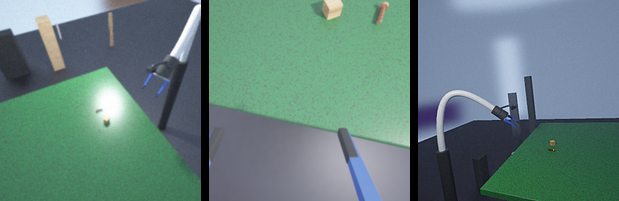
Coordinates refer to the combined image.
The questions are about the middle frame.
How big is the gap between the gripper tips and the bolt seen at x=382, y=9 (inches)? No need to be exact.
That's about 13 in.
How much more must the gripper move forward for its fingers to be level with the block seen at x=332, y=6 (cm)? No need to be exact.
The block seen at x=332, y=6: 25 cm.
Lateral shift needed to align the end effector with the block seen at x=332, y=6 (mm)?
About 86 mm right.
